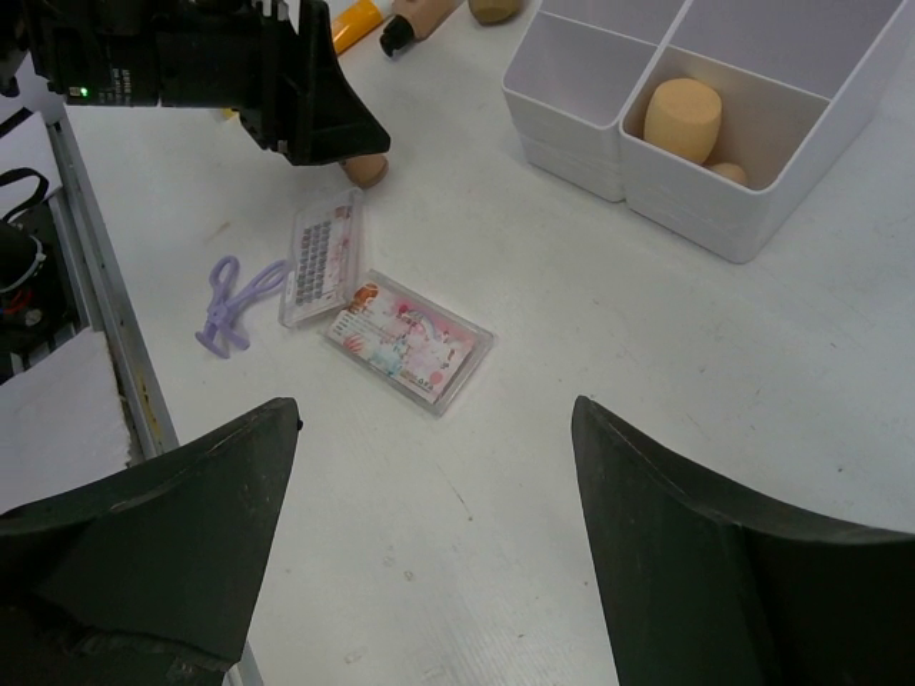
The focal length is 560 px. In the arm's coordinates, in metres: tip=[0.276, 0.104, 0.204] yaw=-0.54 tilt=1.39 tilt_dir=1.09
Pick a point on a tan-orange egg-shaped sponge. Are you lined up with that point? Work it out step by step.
Tan-orange egg-shaped sponge: at (684, 107)
Going straight down, the gripper lands at: (545, 538)
Offset right in the image ≈ 0.104 m
Offset up in the image ≈ 0.204 m
Image right, in the arm's axes = (cos(yaw), sin(yaw)) = (cos(-0.54), sin(-0.54)) = (0.858, -0.514)
Image up, in the arm's axes = (-sin(yaw), cos(yaw)) = (0.514, 0.858)
Move = offset right · image right + offset up · image up = 0.104 · (0.858, -0.514) + 0.204 · (0.514, 0.858) = (0.194, 0.122) m
New position = tip + move = (0.276, 0.104) + (0.194, 0.122) = (0.470, 0.226) m
Distance to move = √(0.194² + 0.122²) = 0.229 m
Lined up (within 0.02 m)? 0.229 ≥ 0.02, so no
